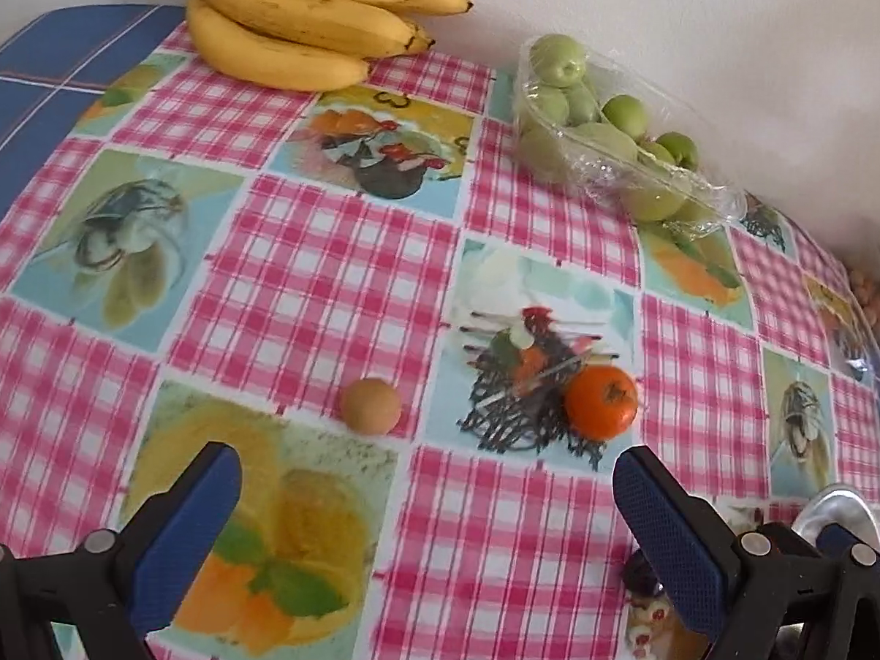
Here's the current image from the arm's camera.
<question>Let's figure out how wide the brown fruit is.</question>
<answer>Somewhere near 28 millimeters.</answer>
<question>Can you tell how far the brown fruit is from the camera?</question>
<answer>The camera is 179 millimeters from the brown fruit.</answer>
